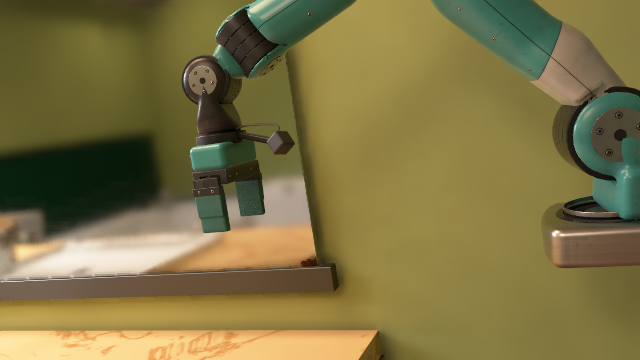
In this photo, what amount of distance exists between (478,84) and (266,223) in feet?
1.613

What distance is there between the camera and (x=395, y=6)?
3.518 feet

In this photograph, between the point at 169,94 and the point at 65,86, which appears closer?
the point at 169,94

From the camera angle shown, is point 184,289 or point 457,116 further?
point 184,289

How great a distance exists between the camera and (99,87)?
1313 mm

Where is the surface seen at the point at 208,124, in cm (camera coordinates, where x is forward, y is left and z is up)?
(80.0, 14.8, 7.4)

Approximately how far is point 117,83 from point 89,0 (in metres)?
0.185

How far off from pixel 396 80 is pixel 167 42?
483mm

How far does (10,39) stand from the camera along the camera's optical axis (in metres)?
1.381

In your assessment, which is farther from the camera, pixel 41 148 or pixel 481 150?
pixel 41 148

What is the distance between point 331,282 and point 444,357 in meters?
0.257

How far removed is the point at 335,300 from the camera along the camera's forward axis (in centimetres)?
121.1

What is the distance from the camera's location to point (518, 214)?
1.055 metres

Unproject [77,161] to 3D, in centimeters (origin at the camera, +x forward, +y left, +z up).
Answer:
(136.9, 55.1, 4.2)

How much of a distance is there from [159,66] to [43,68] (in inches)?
12.30

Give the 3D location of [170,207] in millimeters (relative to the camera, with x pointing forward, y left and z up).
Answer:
(1298, 322, -59)

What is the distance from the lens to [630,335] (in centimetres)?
102.1

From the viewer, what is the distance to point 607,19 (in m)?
0.956

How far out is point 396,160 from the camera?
1.118m

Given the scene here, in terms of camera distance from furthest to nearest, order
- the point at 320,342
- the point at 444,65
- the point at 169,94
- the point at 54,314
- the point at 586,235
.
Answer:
the point at 54,314 → the point at 169,94 → the point at 320,342 → the point at 444,65 → the point at 586,235

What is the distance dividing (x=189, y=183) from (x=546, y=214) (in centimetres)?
74.7

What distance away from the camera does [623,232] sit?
0.682 metres

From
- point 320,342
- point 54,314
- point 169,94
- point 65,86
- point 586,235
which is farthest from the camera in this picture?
point 54,314
